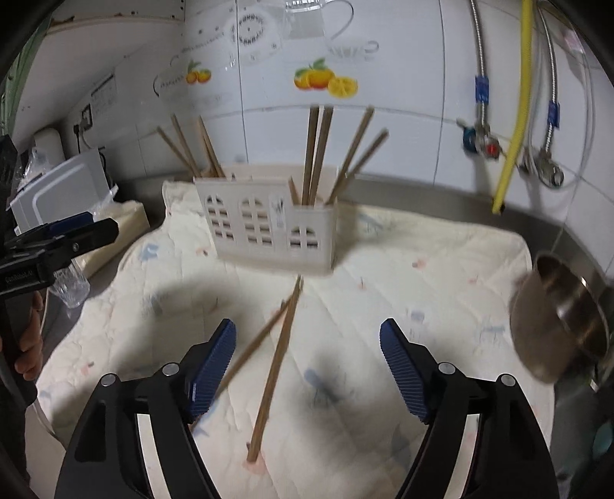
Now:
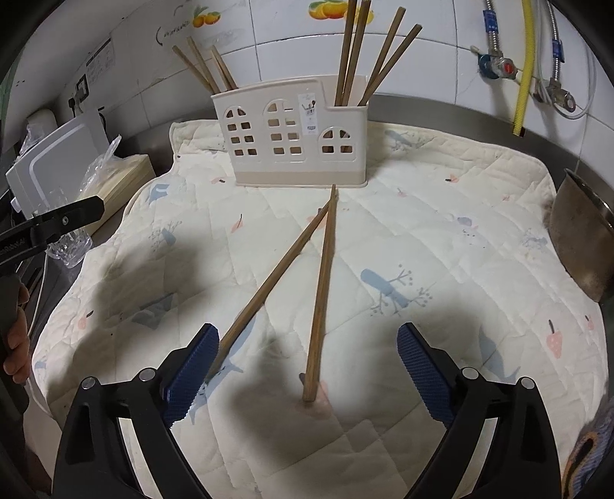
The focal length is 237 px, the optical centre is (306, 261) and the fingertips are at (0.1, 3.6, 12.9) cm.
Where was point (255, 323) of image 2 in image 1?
[219, 402]
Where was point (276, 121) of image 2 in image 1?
[249, 214]
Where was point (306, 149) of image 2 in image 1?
[276, 242]
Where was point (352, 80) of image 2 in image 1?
[317, 183]
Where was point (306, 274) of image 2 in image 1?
[260, 367]
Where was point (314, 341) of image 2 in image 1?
[259, 422]
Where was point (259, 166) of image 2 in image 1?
[236, 248]
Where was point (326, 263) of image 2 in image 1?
[277, 361]
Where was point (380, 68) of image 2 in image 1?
[345, 173]
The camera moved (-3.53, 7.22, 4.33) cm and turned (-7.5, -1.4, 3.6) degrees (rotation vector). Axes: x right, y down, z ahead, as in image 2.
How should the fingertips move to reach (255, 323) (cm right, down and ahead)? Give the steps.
Match in image 1: (219, 402)
Lens distortion: too large to triangulate
Depth ~ 16.9 cm
Right of the camera ~ -3.8 cm
Down from the camera ~ 4.6 cm
Offset = (right, down, depth) - fingertips = (-3.8, 4.6, 16.9) - (0.1, 3.6, 12.9) = (-3.9, 1.0, 4.0) cm
Would closing now pinch that exact spot? no
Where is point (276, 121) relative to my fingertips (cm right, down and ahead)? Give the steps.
Match in image 1: (249, 214)
Lens distortion: too large to triangulate
Depth ~ 24.3 cm
Right of the camera ~ -3.5 cm
Down from the camera ~ -16.5 cm
Offset = (right, down, depth) - fingertips = (-3.5, -16.5, 24.3) - (0.1, 3.6, 12.9) = (-3.6, -20.1, 11.4) cm
Would closing now pinch that exact spot? no
